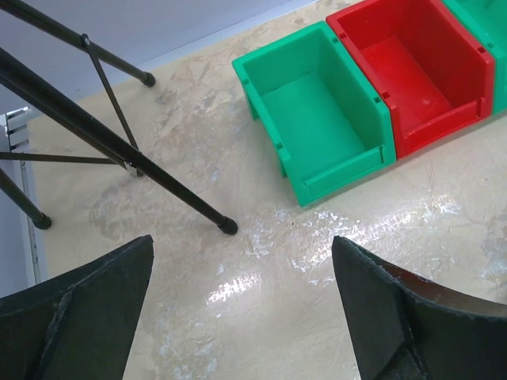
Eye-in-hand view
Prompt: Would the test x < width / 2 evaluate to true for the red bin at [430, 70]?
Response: no

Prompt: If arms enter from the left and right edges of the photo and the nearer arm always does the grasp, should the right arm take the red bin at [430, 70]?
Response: yes

